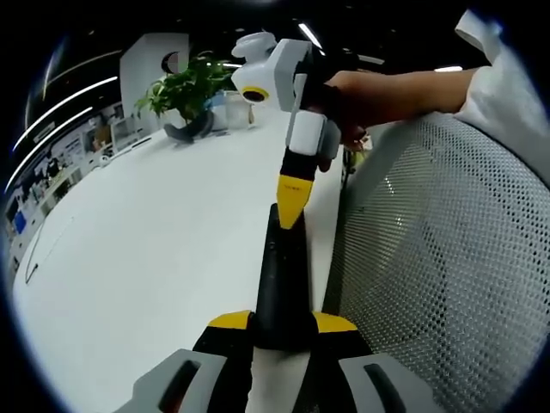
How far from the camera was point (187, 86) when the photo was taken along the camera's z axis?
16.44 inches

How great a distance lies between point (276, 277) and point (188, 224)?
140 millimetres

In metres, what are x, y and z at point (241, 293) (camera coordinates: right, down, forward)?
(-0.035, 0.060, 0.138)

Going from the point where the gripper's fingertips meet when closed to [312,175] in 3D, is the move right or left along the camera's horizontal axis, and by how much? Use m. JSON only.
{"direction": "right", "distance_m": 0.023}

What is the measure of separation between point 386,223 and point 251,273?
0.128 meters

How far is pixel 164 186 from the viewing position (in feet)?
0.913

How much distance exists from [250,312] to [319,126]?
132 mm

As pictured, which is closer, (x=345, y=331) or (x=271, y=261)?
(x=345, y=331)

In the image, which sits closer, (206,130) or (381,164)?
(381,164)

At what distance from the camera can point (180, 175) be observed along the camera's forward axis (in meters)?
0.305

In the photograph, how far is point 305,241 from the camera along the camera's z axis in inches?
6.54

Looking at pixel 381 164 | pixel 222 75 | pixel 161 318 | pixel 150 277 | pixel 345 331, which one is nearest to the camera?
pixel 345 331

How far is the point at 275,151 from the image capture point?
37.2 cm

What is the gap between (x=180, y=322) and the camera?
0.373ft

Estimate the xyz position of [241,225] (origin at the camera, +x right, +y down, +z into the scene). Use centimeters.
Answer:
(-4.8, 0.6, 19.9)

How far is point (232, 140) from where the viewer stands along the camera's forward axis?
450 millimetres

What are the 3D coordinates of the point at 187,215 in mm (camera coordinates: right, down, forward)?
(-126, -6, 214)

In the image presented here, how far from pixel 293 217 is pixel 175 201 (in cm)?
19.5

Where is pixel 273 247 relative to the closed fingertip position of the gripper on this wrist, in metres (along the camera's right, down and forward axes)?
(-0.006, -0.028, 0.026)

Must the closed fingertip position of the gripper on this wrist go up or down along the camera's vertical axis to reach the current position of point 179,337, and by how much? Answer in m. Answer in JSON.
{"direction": "down", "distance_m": 0.042}

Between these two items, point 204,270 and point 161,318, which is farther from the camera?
point 204,270

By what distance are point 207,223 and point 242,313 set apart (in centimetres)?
13.3

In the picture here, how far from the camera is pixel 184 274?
149mm

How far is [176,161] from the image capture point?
1.201 feet

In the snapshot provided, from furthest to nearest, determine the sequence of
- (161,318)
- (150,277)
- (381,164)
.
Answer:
(381,164), (150,277), (161,318)

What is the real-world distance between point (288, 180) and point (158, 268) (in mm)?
157

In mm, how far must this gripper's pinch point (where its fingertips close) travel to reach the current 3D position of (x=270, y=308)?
18
